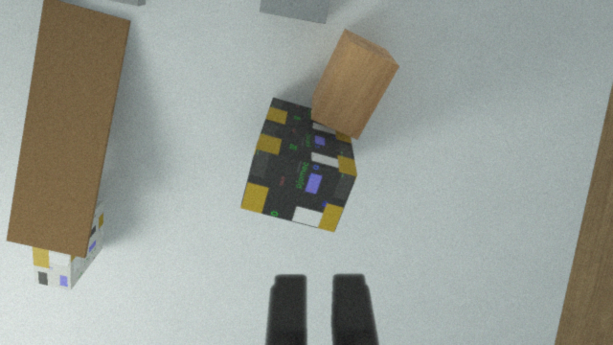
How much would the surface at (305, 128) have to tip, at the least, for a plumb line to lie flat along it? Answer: Approx. 0°.
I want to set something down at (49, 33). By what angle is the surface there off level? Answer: Approx. 19°.
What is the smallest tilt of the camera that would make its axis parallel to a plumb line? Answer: Approx. 28°.
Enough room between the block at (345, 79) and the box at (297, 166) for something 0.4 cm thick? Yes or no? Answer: Yes.
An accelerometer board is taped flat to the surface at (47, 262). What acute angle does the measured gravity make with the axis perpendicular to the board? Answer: Approx. 0°.
